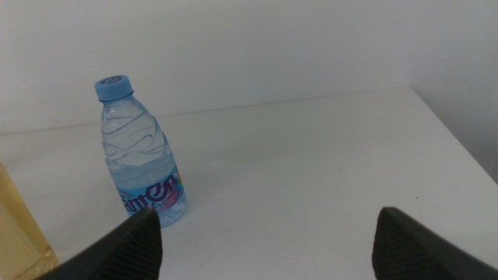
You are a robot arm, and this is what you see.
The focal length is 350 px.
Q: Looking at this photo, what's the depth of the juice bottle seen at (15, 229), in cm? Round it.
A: around 32 cm
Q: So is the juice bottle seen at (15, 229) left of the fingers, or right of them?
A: left
